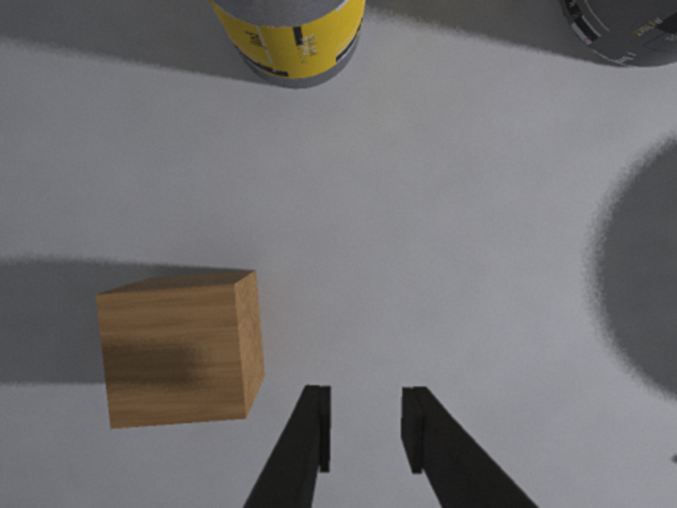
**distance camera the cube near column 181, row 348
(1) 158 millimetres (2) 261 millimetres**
(1) 158 millimetres

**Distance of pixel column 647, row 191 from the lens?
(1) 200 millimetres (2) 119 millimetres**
(1) 200 millimetres

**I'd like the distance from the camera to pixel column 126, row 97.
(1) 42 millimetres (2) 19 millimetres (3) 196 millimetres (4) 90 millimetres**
(3) 196 millimetres

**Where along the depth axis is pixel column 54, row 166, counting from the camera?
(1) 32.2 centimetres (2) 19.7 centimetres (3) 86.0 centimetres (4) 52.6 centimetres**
(2) 19.7 centimetres

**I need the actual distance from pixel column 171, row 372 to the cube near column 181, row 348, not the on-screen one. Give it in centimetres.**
0.9 centimetres

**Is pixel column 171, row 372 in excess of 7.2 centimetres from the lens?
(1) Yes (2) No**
(1) Yes

